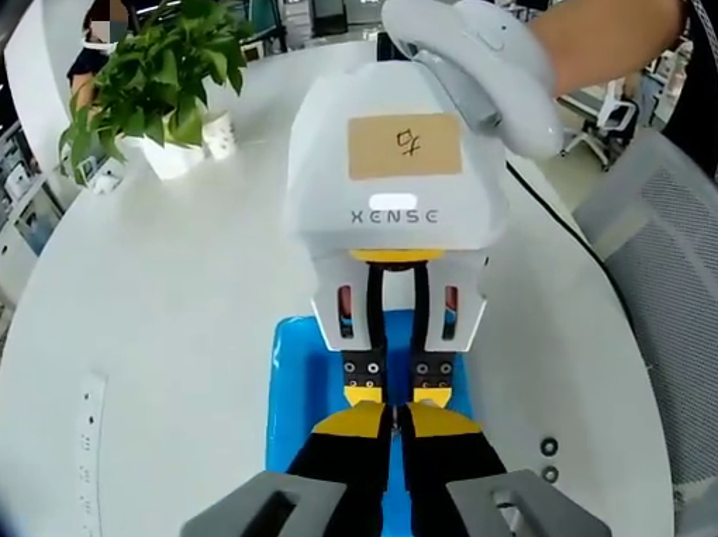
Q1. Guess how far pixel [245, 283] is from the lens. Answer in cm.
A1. 29.3

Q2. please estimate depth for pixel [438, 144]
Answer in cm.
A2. 6.2

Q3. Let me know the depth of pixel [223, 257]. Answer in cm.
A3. 32.0

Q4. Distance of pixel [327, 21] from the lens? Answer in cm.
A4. 402.5

